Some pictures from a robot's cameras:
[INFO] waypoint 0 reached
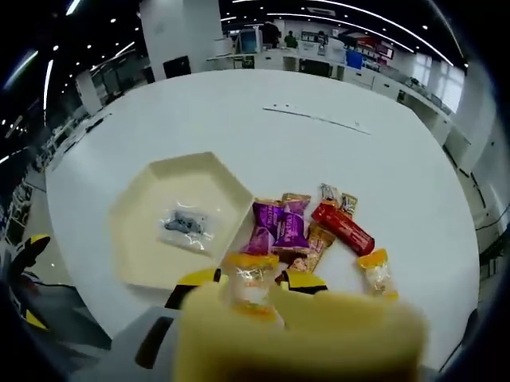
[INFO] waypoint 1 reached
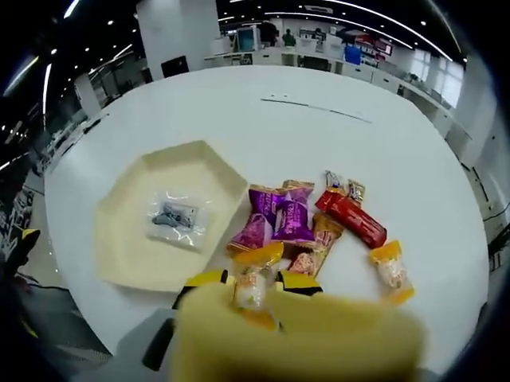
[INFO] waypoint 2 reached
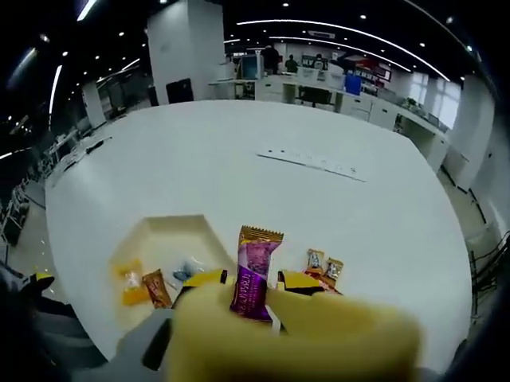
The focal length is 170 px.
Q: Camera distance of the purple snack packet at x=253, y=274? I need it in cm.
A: About 11.7 centimetres
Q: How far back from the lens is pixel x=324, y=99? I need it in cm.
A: About 251.4 centimetres
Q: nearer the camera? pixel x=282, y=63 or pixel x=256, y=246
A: Pixel x=256, y=246
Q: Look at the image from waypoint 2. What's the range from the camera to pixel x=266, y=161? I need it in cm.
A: About 41.4 centimetres
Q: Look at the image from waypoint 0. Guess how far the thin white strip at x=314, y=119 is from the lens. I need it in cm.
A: About 36.8 centimetres
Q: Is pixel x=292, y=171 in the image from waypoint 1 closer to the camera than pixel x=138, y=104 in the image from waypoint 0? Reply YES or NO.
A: YES
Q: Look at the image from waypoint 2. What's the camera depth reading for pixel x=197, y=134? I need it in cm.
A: About 56.3 centimetres
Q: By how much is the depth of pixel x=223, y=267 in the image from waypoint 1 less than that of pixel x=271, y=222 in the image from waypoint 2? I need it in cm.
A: 13.3 centimetres
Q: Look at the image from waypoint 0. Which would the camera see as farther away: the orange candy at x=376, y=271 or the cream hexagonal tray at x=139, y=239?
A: The cream hexagonal tray
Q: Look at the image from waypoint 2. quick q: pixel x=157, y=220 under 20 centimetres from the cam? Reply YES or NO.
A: NO
